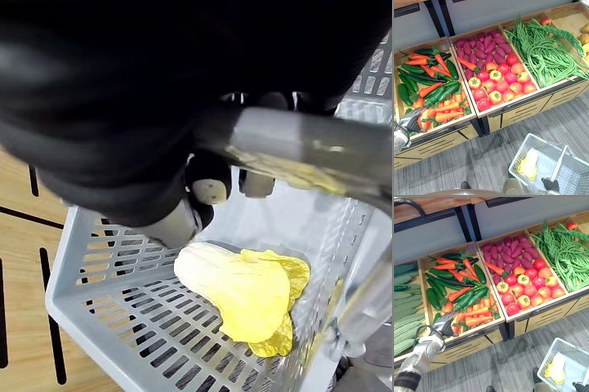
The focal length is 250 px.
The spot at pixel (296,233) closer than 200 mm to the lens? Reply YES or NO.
NO
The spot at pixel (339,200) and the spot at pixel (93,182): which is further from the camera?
the spot at pixel (339,200)
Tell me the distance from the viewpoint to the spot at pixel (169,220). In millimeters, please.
89 mm
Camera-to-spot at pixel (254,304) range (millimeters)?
277 mm
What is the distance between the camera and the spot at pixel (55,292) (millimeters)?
273 mm
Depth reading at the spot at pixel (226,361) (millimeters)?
250 mm
